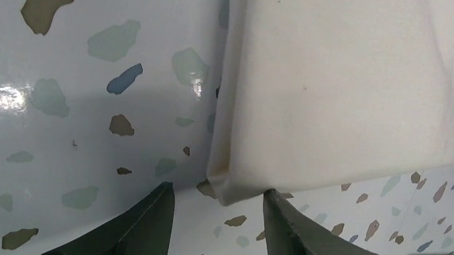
[INFO] lateral correction for the cloth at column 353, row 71: 6.8 cm right
[INFO] sensor-to-cloth distance: 15.4 cm
